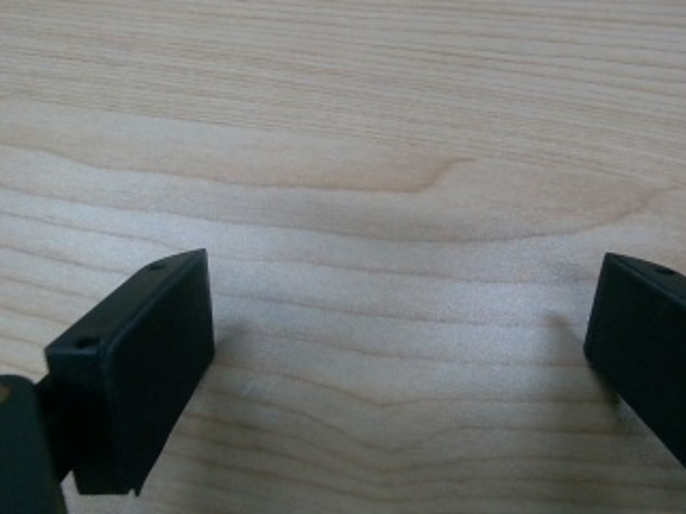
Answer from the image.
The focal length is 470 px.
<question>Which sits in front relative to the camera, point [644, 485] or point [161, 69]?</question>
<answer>Point [644, 485].</answer>
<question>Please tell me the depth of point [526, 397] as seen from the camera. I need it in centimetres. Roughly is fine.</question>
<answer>Approx. 9 cm.</answer>
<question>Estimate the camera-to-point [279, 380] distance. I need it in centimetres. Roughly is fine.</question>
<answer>Approx. 10 cm.</answer>
